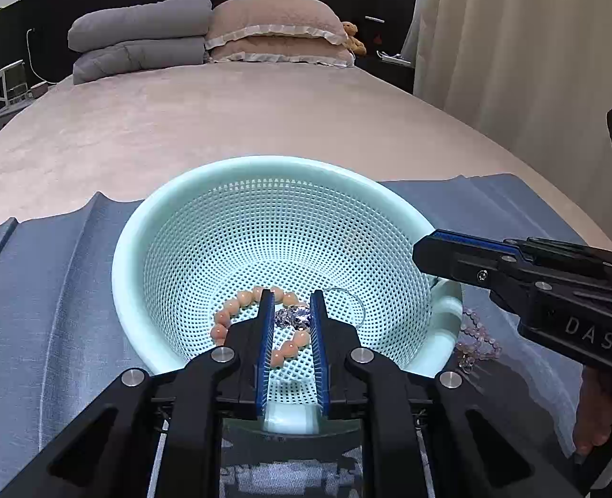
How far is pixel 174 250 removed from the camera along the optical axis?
0.623 ft

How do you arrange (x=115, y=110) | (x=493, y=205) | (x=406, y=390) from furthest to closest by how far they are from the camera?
(x=115, y=110)
(x=493, y=205)
(x=406, y=390)

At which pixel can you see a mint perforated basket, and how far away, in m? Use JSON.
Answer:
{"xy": [290, 221], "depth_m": 0.255}

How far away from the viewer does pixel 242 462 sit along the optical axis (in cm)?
13.7

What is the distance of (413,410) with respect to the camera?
68 millimetres

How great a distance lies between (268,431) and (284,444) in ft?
0.247

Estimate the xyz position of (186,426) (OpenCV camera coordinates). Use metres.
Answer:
(-0.026, 0.041, 0.053)

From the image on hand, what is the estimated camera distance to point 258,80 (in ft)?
2.492

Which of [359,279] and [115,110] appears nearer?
[359,279]

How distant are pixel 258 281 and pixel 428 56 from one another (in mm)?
1656

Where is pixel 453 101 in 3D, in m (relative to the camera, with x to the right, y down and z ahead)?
(0.789, -0.748, 1.249)

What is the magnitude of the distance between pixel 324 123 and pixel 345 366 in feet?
1.711

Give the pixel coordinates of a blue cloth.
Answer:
(29, 297)

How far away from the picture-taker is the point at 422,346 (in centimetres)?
13.7

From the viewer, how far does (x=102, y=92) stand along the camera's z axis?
63.8 cm

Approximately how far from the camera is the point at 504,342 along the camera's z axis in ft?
0.728

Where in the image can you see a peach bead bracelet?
[238, 304]

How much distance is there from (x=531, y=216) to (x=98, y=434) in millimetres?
553

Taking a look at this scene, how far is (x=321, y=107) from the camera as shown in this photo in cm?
60.3

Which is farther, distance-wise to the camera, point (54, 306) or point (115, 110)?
point (115, 110)
